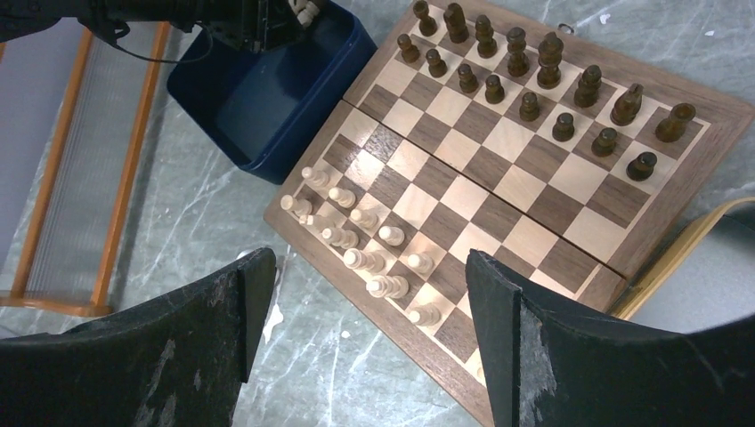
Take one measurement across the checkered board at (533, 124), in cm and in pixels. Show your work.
Real size ≈ 12.0 cm
Edges: (493, 191), (571, 64)
Size in the image = √((571 − 493)² + (191 − 64)²) = 149 px
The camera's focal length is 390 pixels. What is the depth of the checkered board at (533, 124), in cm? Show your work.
Depth = focal length × real size / size in the image = 390 × 12.0 / 149 = 31.4 cm
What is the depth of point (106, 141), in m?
0.542
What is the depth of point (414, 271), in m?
0.320
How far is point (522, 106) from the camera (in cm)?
30.1
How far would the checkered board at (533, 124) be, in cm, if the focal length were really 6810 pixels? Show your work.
Depth = focal length × real size / size in the image = 6810 × 12.0 / 149 = 548.5 cm
